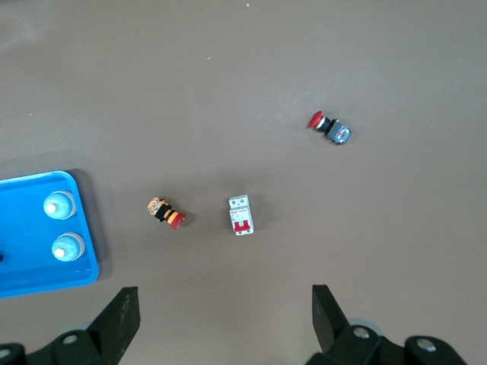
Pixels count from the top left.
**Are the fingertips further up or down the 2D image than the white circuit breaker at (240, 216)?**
down

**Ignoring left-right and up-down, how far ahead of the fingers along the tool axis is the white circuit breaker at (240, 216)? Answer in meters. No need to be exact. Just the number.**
0.41

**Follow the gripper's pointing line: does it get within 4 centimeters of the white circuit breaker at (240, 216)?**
no

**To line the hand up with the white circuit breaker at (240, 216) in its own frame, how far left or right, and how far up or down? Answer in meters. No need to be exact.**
right by 0.01, then down by 0.05

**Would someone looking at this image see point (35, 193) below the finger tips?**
no

